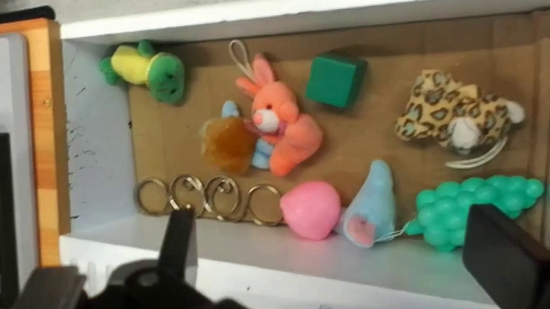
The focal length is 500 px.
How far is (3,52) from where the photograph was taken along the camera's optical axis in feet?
1.251

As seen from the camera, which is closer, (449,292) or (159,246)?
(449,292)

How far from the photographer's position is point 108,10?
1.089m

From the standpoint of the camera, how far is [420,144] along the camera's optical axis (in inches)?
13.60

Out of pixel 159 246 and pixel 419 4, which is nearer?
pixel 419 4

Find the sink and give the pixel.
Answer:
[317, 4]

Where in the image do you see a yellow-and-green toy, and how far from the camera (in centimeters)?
(152, 71), 40.1 centimeters

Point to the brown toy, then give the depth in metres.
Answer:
(227, 144), 0.387 metres

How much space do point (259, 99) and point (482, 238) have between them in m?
0.248

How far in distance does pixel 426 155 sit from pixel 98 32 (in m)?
0.253

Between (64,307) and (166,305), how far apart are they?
2.0 cm

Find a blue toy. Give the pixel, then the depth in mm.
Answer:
[372,200], 347 mm

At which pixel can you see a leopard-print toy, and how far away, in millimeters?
(452, 111), 317 millimeters

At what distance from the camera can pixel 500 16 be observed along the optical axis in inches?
12.17

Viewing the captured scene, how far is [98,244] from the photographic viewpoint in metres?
0.368

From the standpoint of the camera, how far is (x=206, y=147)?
398mm

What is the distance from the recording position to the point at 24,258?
0.396 meters

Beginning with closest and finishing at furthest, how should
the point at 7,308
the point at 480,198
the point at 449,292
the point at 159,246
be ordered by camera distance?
the point at 449,292, the point at 480,198, the point at 159,246, the point at 7,308

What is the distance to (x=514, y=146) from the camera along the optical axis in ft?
1.044

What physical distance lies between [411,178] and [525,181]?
2.81 inches

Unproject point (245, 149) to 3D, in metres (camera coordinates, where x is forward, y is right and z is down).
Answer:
(0.389, -0.023, -0.004)

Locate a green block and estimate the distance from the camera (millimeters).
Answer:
(334, 80), 342 millimeters

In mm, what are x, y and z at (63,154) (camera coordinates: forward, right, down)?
(394, -169, 0)
